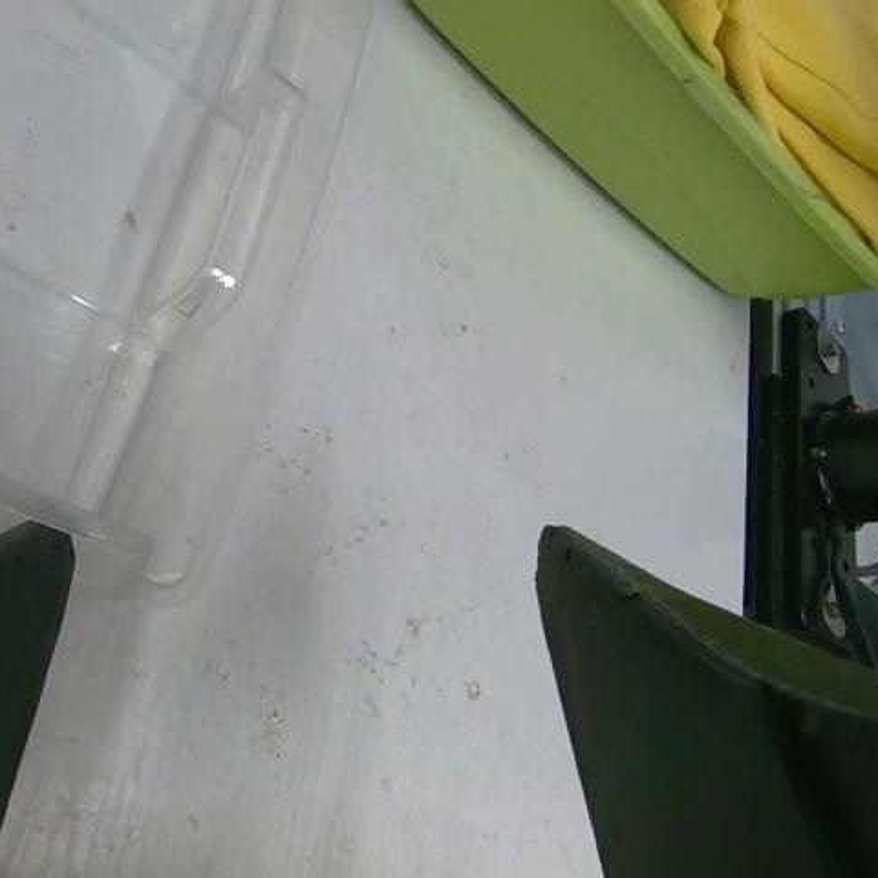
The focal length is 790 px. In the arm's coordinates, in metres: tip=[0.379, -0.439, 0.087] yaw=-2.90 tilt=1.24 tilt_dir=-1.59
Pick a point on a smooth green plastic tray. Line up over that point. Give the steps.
Smooth green plastic tray: pixel (593, 64)
Going straight down, the gripper lands at: (147, 571)
Gap right in the image ≈ 0.141 m
Gap up in the image ≈ 0.196 m
Image right, in the arm's axes = (cos(yaw), sin(yaw)) = (cos(-2.90), sin(-2.90)) = (-0.971, -0.239)
Image up, in the arm's axes = (-sin(yaw), cos(yaw)) = (0.239, -0.971)
Move = gap right * image right + gap up * image up = 0.141 * (-0.971, -0.239) + 0.196 * (0.239, -0.971) = (-0.090, -0.224) m
New position = tip + move = (0.379, -0.439) + (-0.090, -0.224) = (0.289, -0.663) m
Distance to move = sqrt((-0.090)^2 + (-0.224)^2) = 0.241 m
Lined up already (within 0.02 m)? 0.241 >= 0.02, so no
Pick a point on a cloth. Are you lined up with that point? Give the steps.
Cloth: pixel (847, 72)
Going straight down, the gripper lands at: (147, 571)
Gap right in the image ≈ 0.251 m
Gap up in the image ≈ 0.218 m
Image right, in the arm's axes = (cos(yaw), sin(yaw)) = (cos(-2.90), sin(-2.90)) = (-0.971, -0.239)
Image up, in the arm's axes = (-sin(yaw), cos(yaw)) = (0.239, -0.971)
Move = gap right * image right + gap up * image up = 0.251 * (-0.971, -0.239) + 0.218 * (0.239, -0.971) = (-0.192, -0.272) m
New position = tip + move = (0.379, -0.439) + (-0.192, -0.272) = (0.187, -0.711) m
Distance to move = sqrt((-0.192)^2 + (-0.272)^2) = 0.333 m
Lined up (within 0.02 m)? 0.333 >= 0.02, so no
